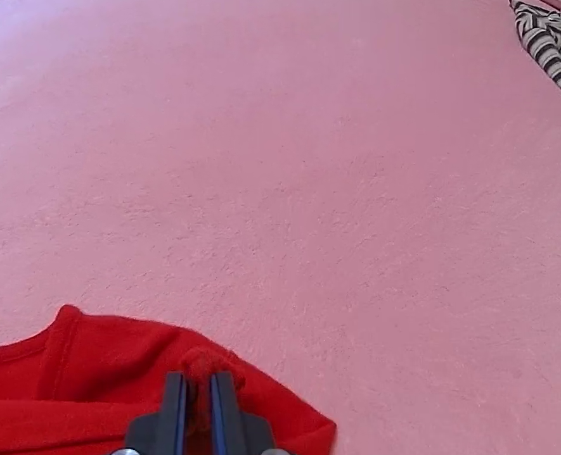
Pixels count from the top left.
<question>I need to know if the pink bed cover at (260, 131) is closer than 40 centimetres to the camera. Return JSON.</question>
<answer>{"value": true}</answer>
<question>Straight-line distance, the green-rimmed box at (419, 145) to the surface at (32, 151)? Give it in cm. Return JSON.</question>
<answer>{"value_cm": null}</answer>
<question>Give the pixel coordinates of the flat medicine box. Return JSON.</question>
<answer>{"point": null}</answer>
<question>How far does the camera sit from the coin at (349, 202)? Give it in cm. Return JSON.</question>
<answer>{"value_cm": null}</answer>
